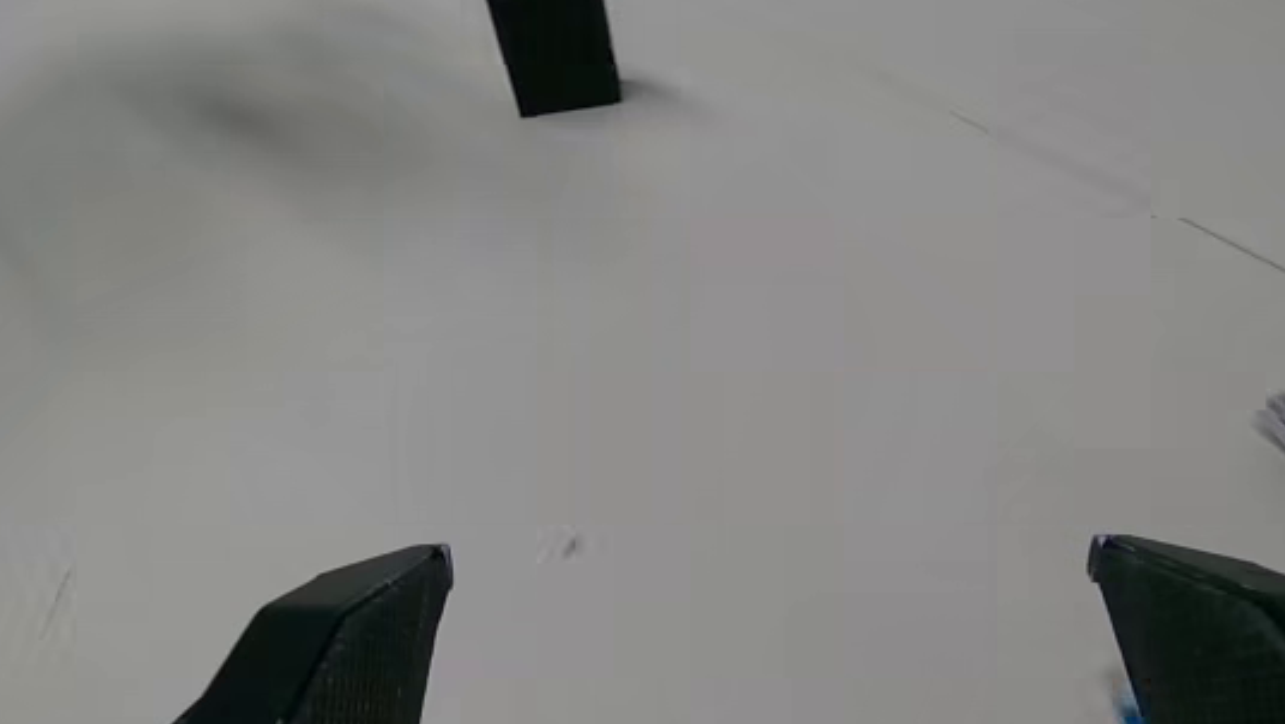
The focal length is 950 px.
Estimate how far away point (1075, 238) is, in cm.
31.0
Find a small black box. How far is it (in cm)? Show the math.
Position in the image: (543, 5)
Edges: (502, 45), (608, 24)
Apparent span = √((608 - 502)² + (45 - 24)²) = 108 px
True span ≈ 4.4 cm
Distance = focal length · true span / apparent span = 950 · 4.4 / 108 = 38.7 cm
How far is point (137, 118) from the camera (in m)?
0.435
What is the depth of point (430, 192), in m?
0.369
